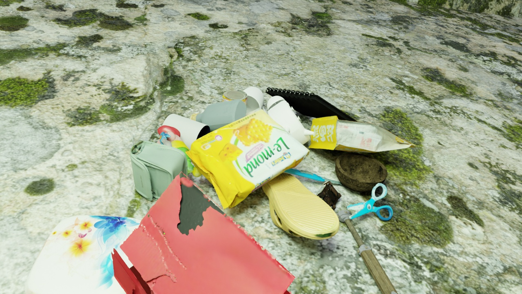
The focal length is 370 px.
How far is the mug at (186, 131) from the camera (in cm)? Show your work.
Endpoints: (171, 113), (197, 138)
Real size ≈ 9.2 cm
Apparent size = √((197 − 171)² + (138 − 113)²) = 36 px
Depth = focal length × real size ÷ apparent size = 370 × 9.2 ÷ 36 = 94.6 cm
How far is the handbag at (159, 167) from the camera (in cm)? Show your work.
Endpoints: (151, 141), (151, 200)
Real size ≈ 12.2 cm
Apparent size = 200 − 141 = 59 px
Depth = focal length × real size ÷ apparent size = 370 × 12.2 ÷ 59 = 76.5 cm
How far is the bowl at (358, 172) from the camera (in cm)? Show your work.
Endpoints: (335, 172), (387, 172)
Real size ≈ 12.4 cm
Apparent size = 387 − 335 = 52 px
Depth = focal length × real size ÷ apparent size = 370 × 12.4 ÷ 52 = 88.2 cm
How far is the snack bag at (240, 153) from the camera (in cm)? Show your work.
Endpoints: (221, 205), (307, 148)
Real size ≈ 22.1 cm
Apparent size = √((307 − 221)² + (205 − 148)²) = 103 px
Depth = focal length × real size ÷ apparent size = 370 × 22.1 ÷ 103 = 79.4 cm
